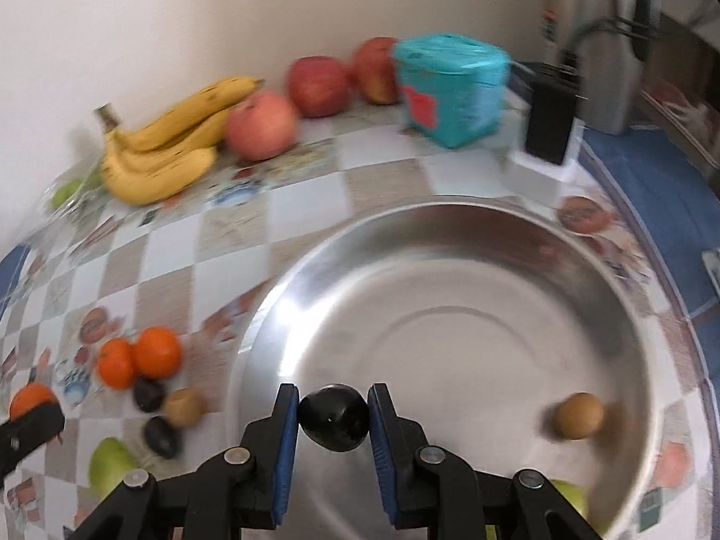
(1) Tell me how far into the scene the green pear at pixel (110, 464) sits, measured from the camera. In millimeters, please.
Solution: Roughly 164 mm from the viewpoint.
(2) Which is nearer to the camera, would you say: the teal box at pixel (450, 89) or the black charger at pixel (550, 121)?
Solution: The nearer one is the black charger.
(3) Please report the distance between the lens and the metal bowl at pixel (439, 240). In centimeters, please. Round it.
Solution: It's roughly 20 cm from the lens.
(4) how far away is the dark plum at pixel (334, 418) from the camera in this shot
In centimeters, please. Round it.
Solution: It's 10 cm away.
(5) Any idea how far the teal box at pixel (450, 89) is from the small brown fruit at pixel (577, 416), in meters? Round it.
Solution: About 0.23 m.
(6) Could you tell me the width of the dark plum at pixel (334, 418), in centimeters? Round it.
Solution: Probably around 2 cm.
